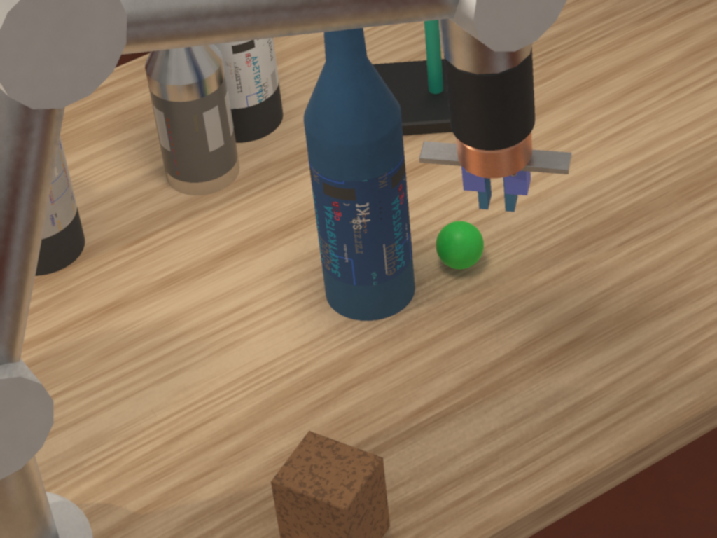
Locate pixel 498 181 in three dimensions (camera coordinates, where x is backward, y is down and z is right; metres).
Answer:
(-1.640, -0.079, 0.126)

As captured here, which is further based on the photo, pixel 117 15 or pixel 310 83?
pixel 310 83

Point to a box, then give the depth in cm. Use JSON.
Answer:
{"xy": [330, 492], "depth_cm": 128.3}

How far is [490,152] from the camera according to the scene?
1.36 meters

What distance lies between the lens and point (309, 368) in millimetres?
1484

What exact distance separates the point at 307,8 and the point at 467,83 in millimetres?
190

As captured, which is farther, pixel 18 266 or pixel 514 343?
pixel 514 343

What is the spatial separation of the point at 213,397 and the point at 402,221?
0.21 m

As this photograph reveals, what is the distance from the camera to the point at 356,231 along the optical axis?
145.4 centimetres

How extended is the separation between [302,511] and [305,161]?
18.48 inches

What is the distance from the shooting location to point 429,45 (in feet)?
5.52

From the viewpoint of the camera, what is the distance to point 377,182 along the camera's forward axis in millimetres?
1425

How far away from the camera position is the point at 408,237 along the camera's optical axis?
149.3 cm

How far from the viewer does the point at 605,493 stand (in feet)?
8.46

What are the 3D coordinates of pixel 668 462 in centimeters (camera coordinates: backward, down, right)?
(-261.3, 27.6, 44.2)

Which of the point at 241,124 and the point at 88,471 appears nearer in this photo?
the point at 88,471

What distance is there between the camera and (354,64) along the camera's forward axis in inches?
54.09

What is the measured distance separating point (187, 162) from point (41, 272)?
0.531 ft
